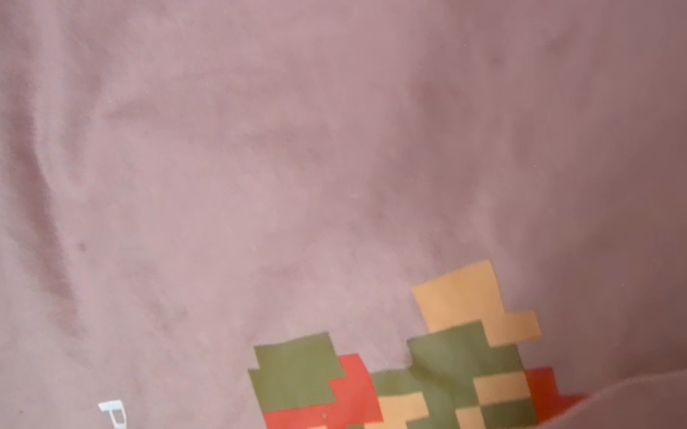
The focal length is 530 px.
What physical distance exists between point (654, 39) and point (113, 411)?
0.21 m

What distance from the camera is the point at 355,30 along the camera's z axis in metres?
0.13

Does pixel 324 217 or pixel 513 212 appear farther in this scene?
pixel 324 217

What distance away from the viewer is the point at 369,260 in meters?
0.14

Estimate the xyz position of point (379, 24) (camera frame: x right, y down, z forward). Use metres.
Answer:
(0.010, -0.043, 0.130)

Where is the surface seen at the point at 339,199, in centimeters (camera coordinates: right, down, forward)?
(0.0, -0.4, 14.5)

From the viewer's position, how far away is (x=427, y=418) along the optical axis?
0.14 metres

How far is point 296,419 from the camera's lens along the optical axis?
6.61 inches

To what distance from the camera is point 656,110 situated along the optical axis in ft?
0.34

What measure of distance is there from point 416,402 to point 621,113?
0.09 meters

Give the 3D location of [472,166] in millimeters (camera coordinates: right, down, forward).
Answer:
(32, -11, 125)

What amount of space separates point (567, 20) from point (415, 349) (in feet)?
0.28

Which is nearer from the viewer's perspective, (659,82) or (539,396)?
(659,82)

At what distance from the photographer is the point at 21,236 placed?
0.22 m

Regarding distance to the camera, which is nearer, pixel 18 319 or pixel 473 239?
pixel 473 239

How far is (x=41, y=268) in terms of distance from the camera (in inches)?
8.62

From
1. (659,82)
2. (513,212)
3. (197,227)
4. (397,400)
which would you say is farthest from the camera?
(197,227)

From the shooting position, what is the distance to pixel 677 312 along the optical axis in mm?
107

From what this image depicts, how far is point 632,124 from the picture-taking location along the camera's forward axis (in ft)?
0.34

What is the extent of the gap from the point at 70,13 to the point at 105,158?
44 millimetres

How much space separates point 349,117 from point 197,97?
0.163 feet

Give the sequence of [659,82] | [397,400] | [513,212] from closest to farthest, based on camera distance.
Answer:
[659,82] → [513,212] → [397,400]

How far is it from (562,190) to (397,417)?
74 millimetres
